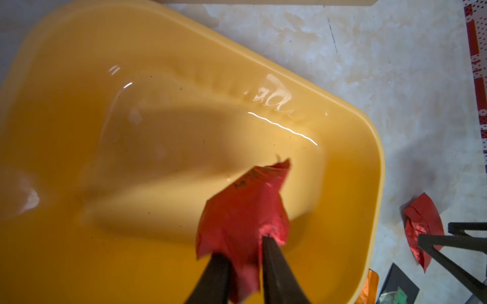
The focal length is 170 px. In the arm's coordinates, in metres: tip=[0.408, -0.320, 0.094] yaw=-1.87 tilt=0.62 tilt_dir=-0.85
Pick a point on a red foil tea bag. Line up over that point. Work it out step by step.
Red foil tea bag: at (229, 235)
Spot straight below the gripper: (218, 210)
Error right in the picture ≈ -0.015 m (measured parallel to the ground, though from here the point appears right of the landing spot)
Error up in the picture ≈ 0.015 m (measured parallel to the ground, though from here the point appears below the landing spot)
Picture right, in the arm's axes = (cos(yaw), sin(yaw)) = (cos(-1.87), sin(-1.87)) = (-0.295, -0.956)
Picture up, in the arm's axes = (-sin(yaw), cos(yaw)) = (0.956, -0.295)
Move = error right × picture right + error up × picture up = -0.015 × (-0.295, -0.956) + 0.015 × (0.956, -0.295) = (0.019, 0.010) m
Target = tip + move = (0.408, -0.320) + (0.019, 0.010) = (0.427, -0.310) m
Length of the move = √(0.019² + 0.010²) = 0.021 m
Already lined up (within 0.02 m)? 0.021 ≥ 0.02, so no
